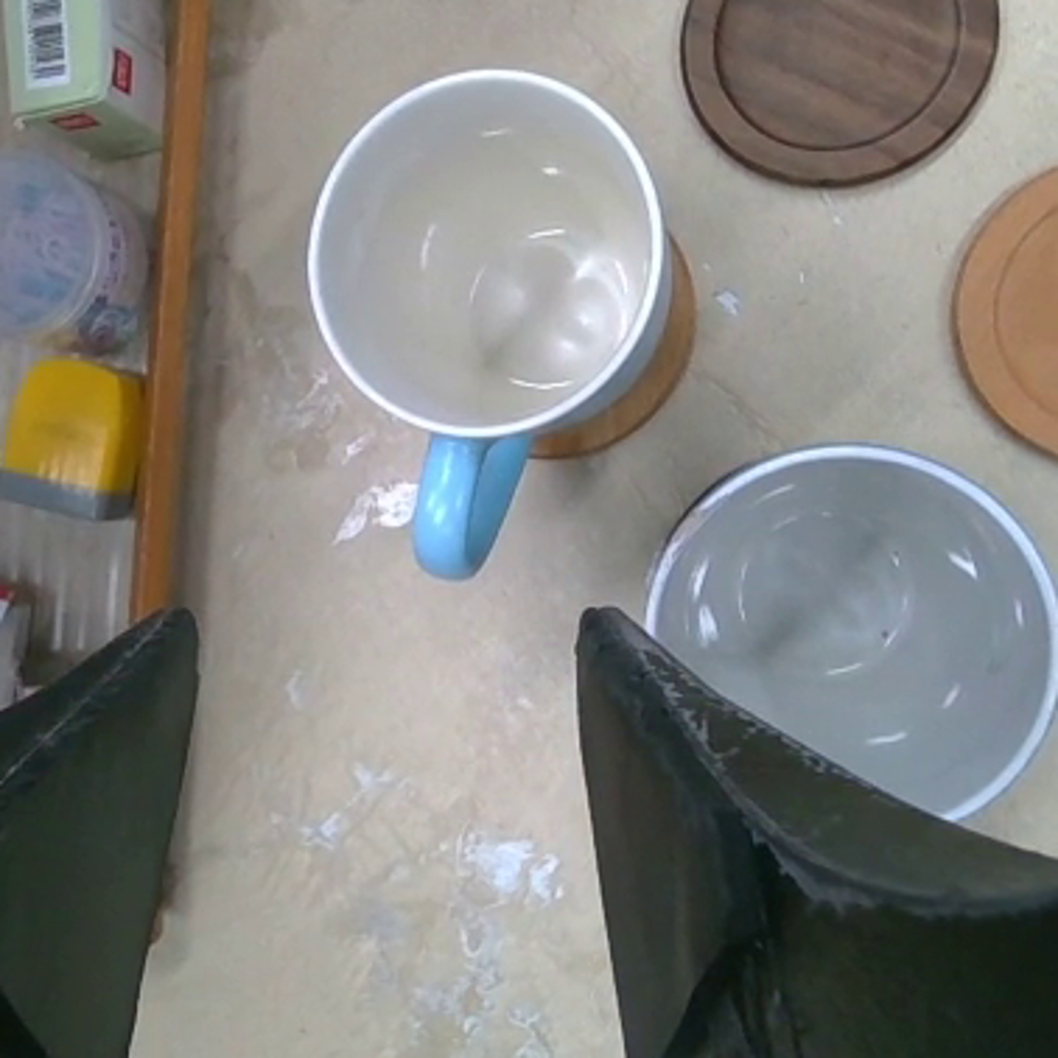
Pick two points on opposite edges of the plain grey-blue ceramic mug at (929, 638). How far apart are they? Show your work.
True span ~ 7.9 cm
Edges: (701, 501), (1054, 713)
Span in pixels = sqrt((1054 - 701)**2 + (713 - 501)**2) = 412 px
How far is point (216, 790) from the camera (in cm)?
38.1
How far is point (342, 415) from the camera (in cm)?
37.0
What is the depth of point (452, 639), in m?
0.358
